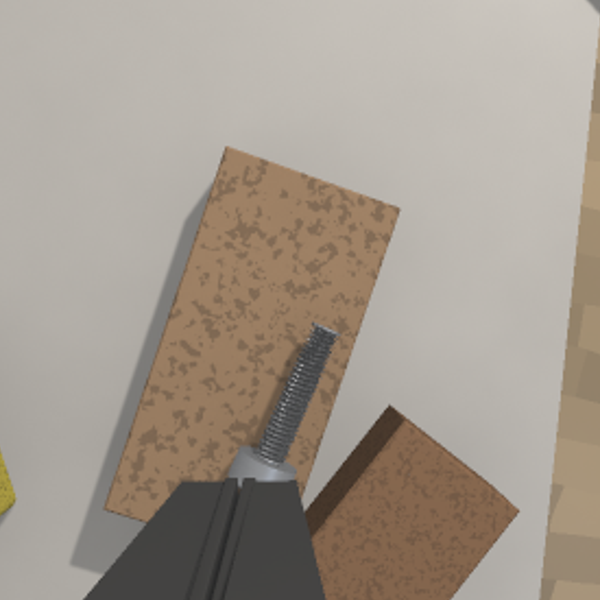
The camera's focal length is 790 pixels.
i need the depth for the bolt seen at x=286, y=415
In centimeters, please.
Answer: 23.7 centimeters
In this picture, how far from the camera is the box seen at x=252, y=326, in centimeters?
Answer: 25.0 centimeters
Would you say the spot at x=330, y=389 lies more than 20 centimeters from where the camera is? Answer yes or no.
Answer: yes
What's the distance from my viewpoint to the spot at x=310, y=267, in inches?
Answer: 9.8 inches
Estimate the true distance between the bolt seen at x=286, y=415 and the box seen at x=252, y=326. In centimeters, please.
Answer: 3.1 centimeters
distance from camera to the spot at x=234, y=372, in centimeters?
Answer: 25.0 centimeters
